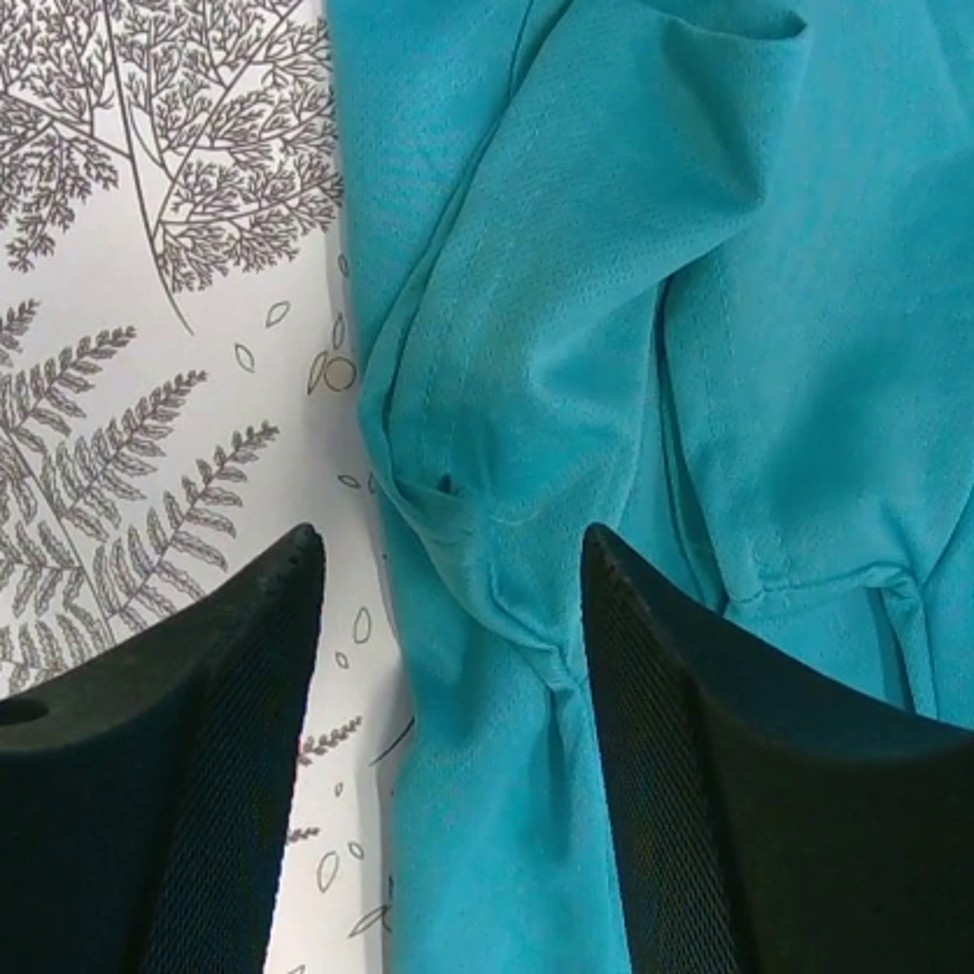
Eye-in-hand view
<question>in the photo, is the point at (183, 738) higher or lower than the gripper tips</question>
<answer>The point at (183, 738) is lower in the photo.</answer>
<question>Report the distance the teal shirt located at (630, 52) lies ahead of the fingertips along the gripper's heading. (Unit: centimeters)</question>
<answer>Roughly 10.5 centimeters.</answer>
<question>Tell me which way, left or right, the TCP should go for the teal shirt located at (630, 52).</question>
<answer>Right for the teal shirt located at (630, 52).</answer>
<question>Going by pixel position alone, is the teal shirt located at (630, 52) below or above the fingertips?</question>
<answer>The teal shirt located at (630, 52) appears above the fingertips in the picture.</answer>
